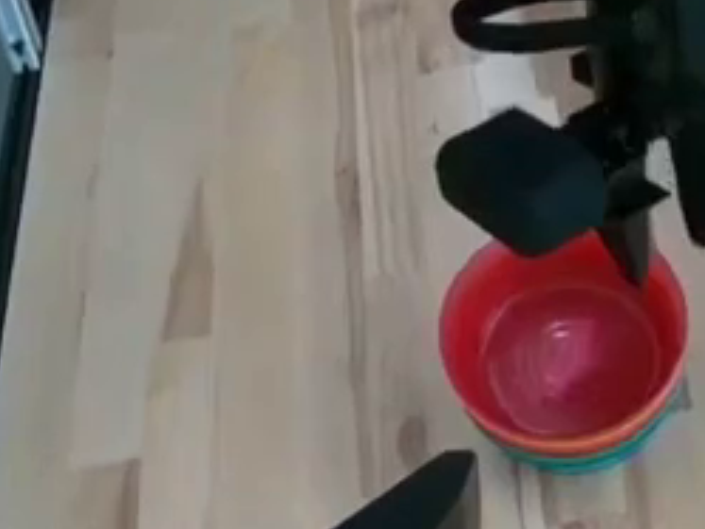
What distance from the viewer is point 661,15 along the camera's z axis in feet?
0.892

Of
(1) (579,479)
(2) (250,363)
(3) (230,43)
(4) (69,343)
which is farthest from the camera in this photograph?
(3) (230,43)

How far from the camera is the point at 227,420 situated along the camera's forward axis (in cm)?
55.4

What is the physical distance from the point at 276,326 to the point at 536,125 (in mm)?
281

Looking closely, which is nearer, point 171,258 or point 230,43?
point 171,258

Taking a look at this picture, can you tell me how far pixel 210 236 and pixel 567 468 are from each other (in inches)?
11.40

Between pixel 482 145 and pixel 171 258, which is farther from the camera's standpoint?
pixel 171 258

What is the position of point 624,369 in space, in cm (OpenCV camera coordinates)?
(13.2, 5.1, 43.3)

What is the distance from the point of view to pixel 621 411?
42.4 cm

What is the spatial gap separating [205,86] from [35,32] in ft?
0.497

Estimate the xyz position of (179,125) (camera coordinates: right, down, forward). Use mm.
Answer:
(-113, -95, 688)

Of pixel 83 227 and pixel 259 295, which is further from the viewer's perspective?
pixel 83 227

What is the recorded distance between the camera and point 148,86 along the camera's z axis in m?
0.719

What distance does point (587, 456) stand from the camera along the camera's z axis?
0.419 metres

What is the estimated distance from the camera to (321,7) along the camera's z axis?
712 millimetres

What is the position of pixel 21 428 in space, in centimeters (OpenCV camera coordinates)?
(-18.9, 9.8, 59.3)

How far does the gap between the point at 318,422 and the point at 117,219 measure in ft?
0.709

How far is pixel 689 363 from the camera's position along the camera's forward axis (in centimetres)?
48.3

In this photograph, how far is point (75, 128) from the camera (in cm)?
71.7

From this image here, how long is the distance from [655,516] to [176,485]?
0.875 feet

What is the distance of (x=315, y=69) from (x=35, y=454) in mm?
310

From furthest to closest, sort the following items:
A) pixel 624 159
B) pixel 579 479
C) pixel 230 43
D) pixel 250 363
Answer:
pixel 230 43, pixel 250 363, pixel 579 479, pixel 624 159

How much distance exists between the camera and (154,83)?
2.353ft
